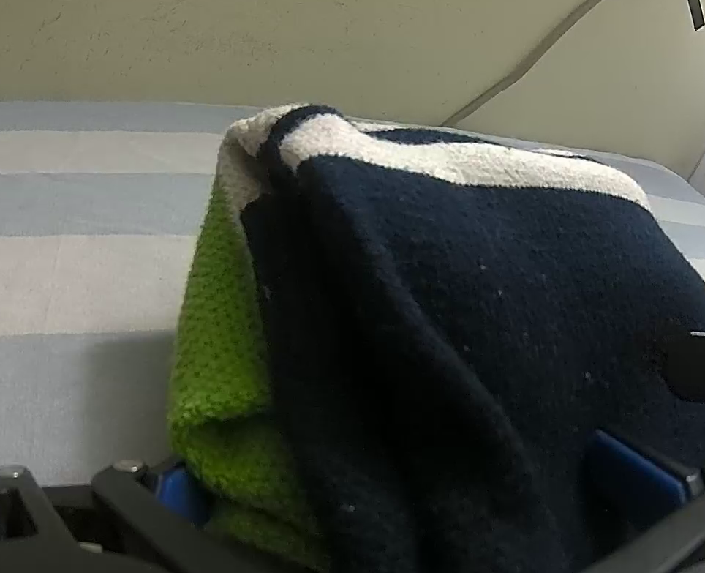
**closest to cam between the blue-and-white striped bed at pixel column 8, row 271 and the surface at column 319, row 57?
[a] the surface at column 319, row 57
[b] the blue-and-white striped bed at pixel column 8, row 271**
b

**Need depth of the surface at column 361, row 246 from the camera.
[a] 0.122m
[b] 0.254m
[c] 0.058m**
a

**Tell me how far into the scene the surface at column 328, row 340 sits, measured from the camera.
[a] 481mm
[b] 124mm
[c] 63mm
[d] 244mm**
b

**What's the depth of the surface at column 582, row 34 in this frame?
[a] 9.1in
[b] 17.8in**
b

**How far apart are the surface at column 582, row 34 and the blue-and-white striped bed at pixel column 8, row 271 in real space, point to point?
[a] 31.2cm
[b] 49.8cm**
b

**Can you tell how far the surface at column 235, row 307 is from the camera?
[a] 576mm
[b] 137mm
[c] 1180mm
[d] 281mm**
b

